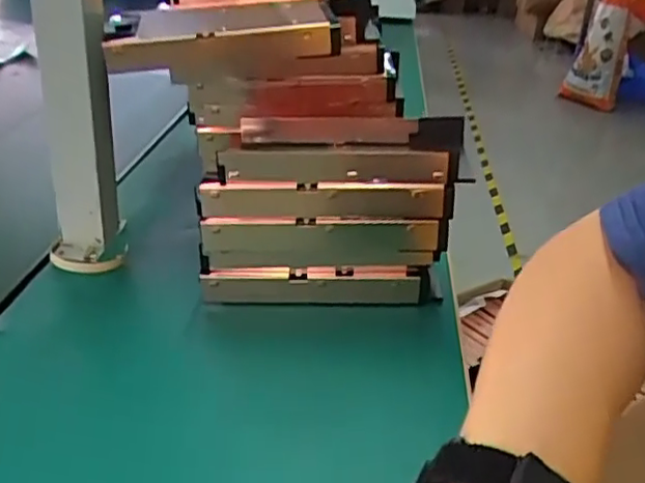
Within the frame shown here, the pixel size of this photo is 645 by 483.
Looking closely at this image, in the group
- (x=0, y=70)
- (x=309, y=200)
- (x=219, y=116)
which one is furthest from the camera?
(x=0, y=70)

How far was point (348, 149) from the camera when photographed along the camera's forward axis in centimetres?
51.5

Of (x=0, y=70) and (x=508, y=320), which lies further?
(x=0, y=70)

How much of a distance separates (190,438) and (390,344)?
0.177m

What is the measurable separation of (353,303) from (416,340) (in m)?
0.060

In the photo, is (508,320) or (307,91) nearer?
(508,320)

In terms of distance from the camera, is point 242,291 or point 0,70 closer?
point 242,291

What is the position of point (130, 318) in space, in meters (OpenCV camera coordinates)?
(-0.149, 0.060, 0.511)

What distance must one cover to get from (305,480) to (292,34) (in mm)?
352

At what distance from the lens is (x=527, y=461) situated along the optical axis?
238 millimetres

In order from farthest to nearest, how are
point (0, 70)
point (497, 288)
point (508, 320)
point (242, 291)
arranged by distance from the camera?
point (497, 288), point (0, 70), point (242, 291), point (508, 320)

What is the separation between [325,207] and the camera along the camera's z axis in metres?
0.450

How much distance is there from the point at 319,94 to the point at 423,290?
19.2 cm

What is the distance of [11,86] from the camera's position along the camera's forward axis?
92.1cm

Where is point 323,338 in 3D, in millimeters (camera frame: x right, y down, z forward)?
(0, 76, 519)

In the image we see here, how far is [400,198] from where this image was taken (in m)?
0.445

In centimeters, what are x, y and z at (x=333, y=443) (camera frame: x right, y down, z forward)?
(0.9, 16.5, 54.0)

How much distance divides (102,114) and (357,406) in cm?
32.4

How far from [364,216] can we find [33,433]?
0.307 m

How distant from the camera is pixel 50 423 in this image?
512 mm

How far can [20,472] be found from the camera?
51.1cm

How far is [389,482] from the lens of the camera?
54.7 cm

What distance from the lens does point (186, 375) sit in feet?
1.704
